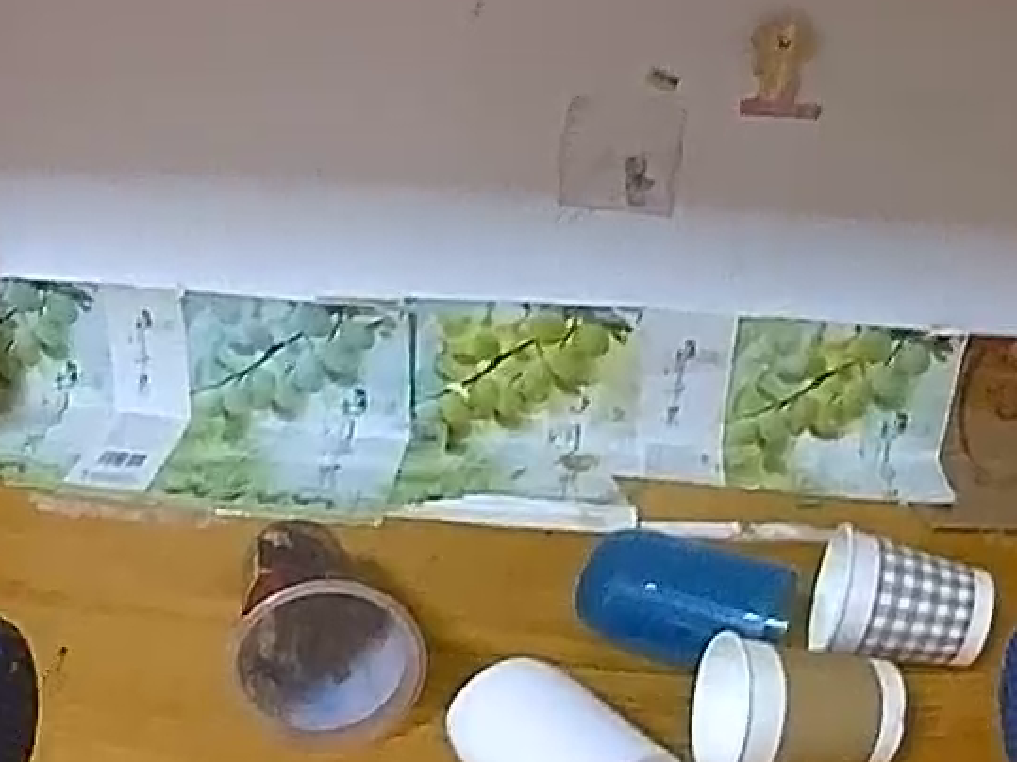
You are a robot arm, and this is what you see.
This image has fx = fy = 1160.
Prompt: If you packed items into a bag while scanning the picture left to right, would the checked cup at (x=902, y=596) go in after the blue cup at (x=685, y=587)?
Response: yes

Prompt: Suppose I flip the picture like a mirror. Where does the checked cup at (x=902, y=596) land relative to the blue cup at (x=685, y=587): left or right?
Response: left

